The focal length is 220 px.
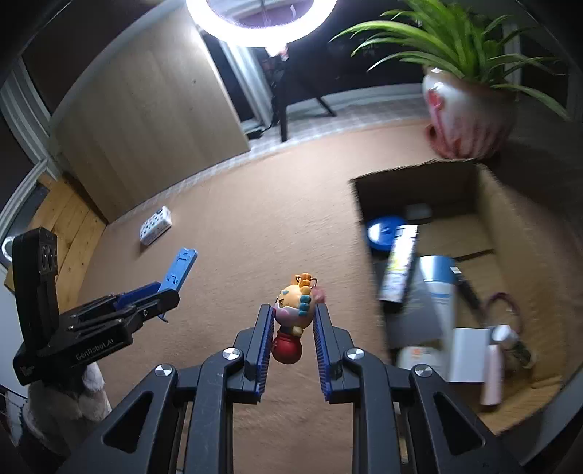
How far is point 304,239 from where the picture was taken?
28.3cm

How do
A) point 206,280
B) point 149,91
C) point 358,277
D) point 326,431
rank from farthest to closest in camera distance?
point 149,91 → point 206,280 → point 358,277 → point 326,431

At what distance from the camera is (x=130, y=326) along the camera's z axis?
0.408ft

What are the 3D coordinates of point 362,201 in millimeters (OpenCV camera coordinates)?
(79, -59, 245)

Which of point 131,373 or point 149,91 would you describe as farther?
point 149,91

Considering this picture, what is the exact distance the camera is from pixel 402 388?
6.2 cm

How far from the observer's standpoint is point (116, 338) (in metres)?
0.108

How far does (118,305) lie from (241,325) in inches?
5.52

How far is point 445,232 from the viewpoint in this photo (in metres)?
0.216

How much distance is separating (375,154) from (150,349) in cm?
47.3

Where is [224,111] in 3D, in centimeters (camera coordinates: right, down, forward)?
(-14.7, -30.6, 39.8)

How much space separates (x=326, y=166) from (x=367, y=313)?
247mm

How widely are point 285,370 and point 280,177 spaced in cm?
29.9

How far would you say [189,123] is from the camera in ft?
1.335

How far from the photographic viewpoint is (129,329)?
0.122m

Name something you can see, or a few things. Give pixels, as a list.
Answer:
- green long-leafed plant [457, 50]
- open brown cardboard box [510, 226]

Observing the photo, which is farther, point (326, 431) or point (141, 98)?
point (141, 98)

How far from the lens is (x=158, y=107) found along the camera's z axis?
1.195 feet
